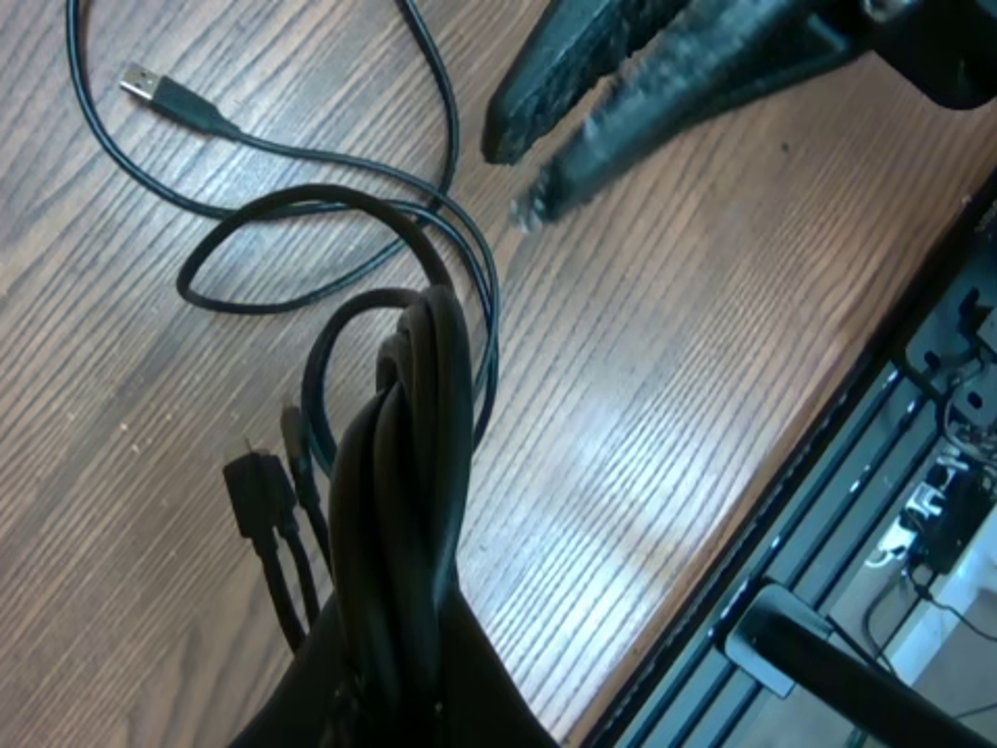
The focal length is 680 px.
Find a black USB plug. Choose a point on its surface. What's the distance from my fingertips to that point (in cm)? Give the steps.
Where the fingertips would meet: pixel (405, 614), depth ≈ 9.5 cm
Black USB plug: pixel (156, 90), depth ≈ 28.6 cm
Forward = object depth - fingertip depth = 28.6 - 9.5 = 19.1 cm
Right of the fingertips ≈ -10.8 cm
Down from the fingertips ≈ -15.5 cm
Total distance = √(forward² + right² + down²) = √(19.1² + (-10.8)² + (-15.5)²) = 26.9 cm
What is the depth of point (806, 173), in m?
0.343
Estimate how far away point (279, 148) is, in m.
0.298
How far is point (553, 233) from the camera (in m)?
0.323
